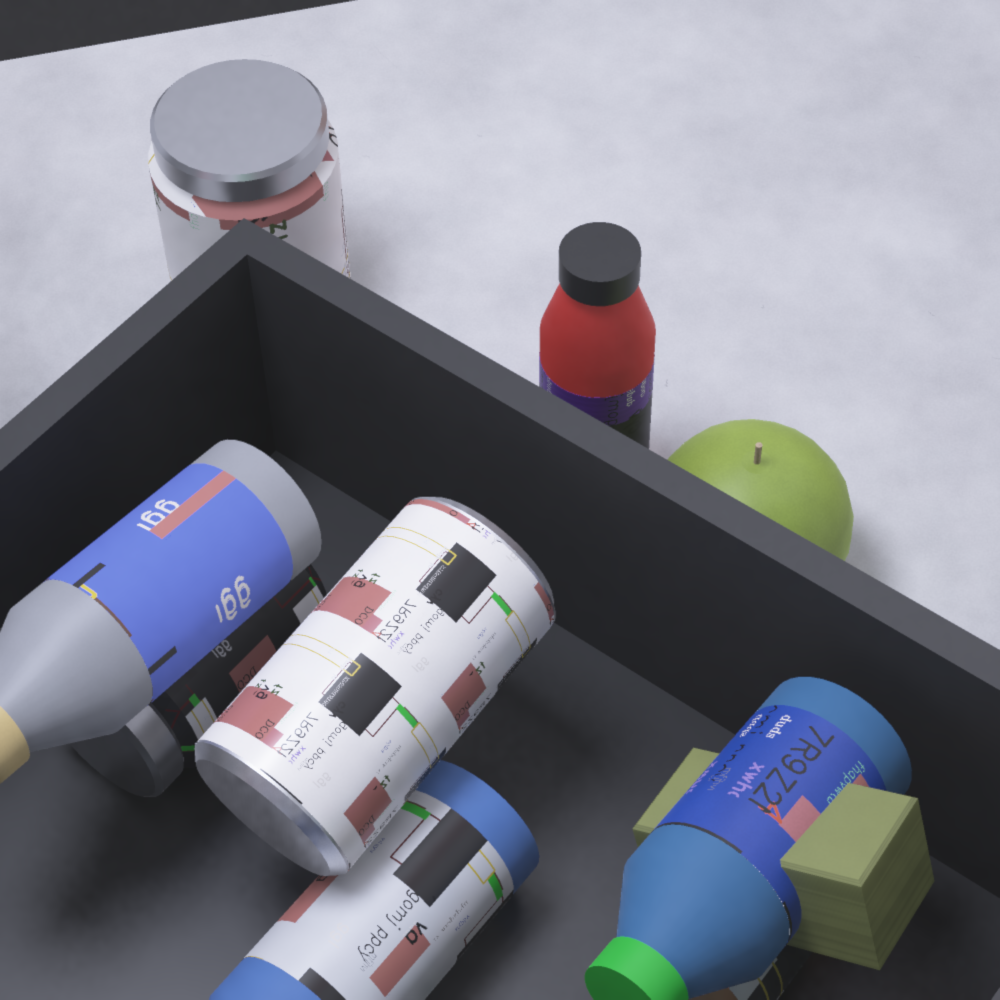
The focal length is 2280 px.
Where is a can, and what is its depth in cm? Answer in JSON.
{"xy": [377, 684], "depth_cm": 74.4}
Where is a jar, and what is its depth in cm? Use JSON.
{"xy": [246, 162], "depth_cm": 89.4}
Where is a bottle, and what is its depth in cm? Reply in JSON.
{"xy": [734, 843], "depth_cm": 70.5}
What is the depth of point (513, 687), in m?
0.871
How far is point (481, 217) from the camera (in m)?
1.028
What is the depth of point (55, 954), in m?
0.805
